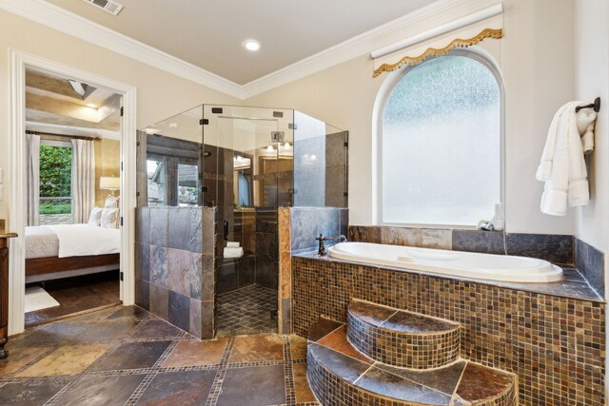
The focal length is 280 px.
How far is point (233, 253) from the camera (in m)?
2.81
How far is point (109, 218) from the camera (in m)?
4.34
